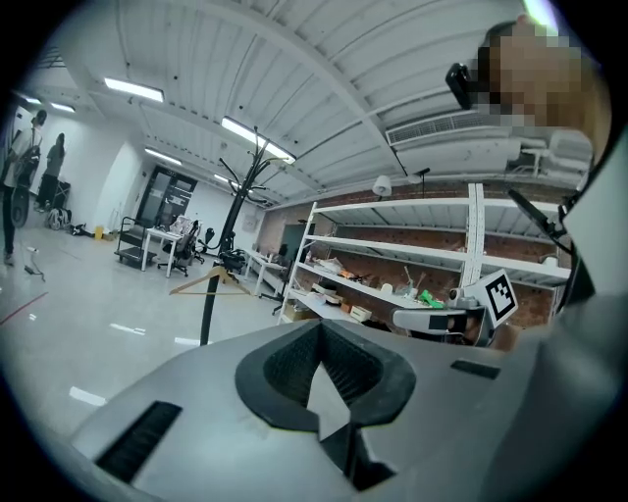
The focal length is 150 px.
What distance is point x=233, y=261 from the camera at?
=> 10.6 ft
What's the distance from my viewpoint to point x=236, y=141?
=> 7.1 ft
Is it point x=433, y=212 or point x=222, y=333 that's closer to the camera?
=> point x=433, y=212
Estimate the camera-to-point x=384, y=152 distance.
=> 6.1 ft
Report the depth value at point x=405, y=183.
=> 6.1 ft
